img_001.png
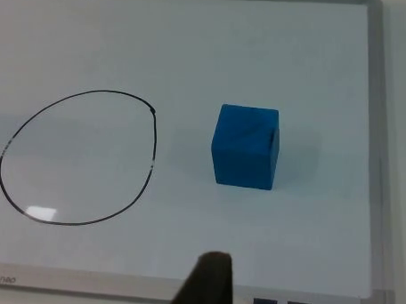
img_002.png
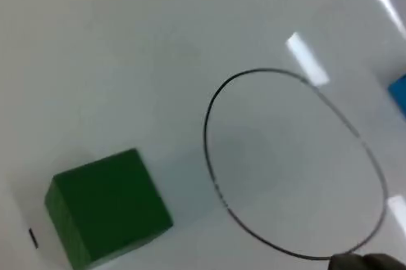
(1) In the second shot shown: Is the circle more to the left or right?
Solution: right
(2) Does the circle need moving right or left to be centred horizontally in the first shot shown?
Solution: right
